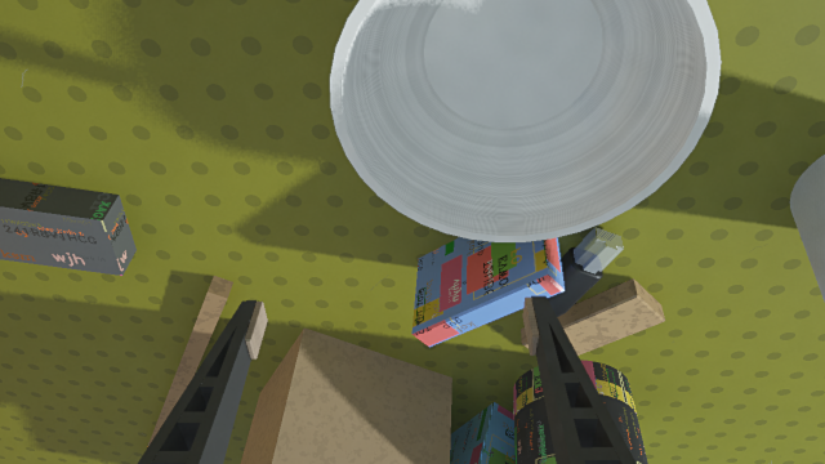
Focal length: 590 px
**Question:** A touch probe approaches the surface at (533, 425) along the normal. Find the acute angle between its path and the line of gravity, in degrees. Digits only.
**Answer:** 89

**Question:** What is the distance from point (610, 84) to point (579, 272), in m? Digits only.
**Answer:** 0.079

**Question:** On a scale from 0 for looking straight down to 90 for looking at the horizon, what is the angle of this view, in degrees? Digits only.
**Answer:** 46

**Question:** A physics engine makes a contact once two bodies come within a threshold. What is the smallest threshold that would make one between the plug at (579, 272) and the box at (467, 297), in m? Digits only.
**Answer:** 0.016

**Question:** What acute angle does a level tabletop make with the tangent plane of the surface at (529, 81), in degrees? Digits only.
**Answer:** 0

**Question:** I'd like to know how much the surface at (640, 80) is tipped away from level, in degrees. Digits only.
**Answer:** 46

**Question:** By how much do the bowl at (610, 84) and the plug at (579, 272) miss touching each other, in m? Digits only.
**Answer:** 0.036

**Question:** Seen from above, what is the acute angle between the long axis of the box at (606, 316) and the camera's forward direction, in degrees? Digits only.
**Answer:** 42

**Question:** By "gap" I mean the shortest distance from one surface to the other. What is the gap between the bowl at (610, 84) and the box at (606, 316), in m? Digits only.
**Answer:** 0.073

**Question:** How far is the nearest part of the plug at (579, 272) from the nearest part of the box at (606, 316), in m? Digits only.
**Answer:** 0.008

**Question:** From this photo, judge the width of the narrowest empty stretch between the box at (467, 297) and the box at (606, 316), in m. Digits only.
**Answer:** 0.052

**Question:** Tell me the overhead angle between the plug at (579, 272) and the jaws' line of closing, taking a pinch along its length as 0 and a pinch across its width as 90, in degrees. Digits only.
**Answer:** 66

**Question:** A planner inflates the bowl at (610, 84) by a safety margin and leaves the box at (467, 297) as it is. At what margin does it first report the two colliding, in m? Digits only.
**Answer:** 0.011

